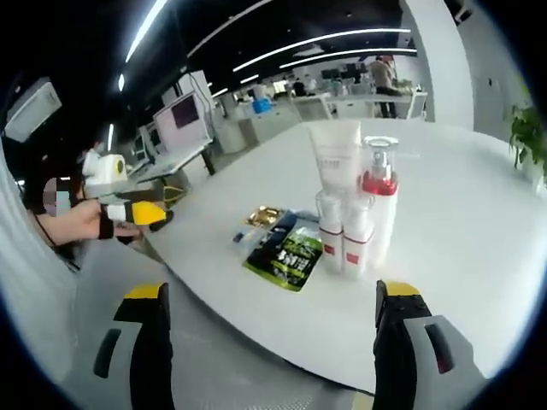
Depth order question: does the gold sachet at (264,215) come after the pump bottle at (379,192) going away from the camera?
Yes
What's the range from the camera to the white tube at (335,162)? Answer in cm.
17.8
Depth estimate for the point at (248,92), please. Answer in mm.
4228
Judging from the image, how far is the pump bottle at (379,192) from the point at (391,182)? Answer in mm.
17
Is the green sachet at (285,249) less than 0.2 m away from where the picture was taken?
No
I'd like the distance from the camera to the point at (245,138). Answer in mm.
3490
